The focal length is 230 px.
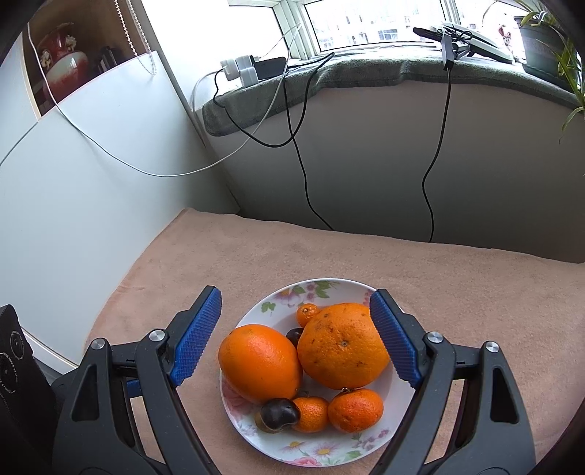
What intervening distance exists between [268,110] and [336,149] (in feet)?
0.427

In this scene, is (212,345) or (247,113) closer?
(212,345)

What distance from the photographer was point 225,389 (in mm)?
164

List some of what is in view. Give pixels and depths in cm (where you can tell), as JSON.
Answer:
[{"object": "white cabinet", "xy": [74, 182]}, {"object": "floral plate", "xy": [328, 453]}, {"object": "dark plum", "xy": [279, 412], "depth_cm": 11.6}, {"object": "tiny kumquat", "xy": [306, 314], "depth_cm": 19.3}]

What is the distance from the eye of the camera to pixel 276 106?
1.136 feet

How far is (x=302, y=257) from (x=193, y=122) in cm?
43.8

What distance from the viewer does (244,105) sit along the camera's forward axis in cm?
37.4

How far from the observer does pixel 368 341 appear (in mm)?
135

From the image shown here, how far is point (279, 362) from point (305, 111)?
331 millimetres

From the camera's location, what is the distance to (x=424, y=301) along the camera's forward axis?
0.634 ft

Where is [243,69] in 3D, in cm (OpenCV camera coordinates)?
(-10.2, -32.6, 36.1)

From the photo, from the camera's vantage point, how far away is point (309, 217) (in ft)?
1.717

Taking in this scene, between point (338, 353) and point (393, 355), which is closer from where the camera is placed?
point (393, 355)

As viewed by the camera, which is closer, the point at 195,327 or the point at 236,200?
the point at 195,327

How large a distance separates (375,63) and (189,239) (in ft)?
1.428

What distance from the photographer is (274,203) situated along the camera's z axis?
0.552 meters

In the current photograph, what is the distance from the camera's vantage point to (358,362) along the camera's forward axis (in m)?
0.130

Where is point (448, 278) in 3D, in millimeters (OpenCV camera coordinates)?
(167, 52, 198)
